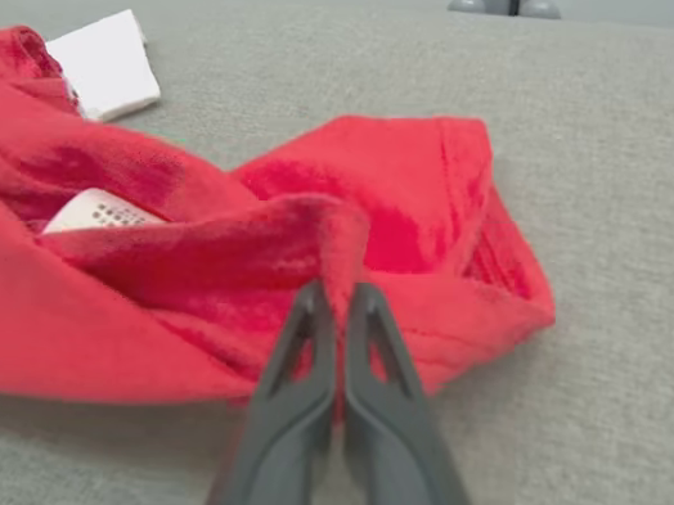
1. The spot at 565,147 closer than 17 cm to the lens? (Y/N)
N
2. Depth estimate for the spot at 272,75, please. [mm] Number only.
308
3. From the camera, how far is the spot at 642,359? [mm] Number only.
174
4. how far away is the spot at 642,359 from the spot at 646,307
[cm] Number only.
2.0
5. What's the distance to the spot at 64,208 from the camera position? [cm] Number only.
18.3
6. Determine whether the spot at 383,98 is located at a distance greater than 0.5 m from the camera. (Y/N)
N
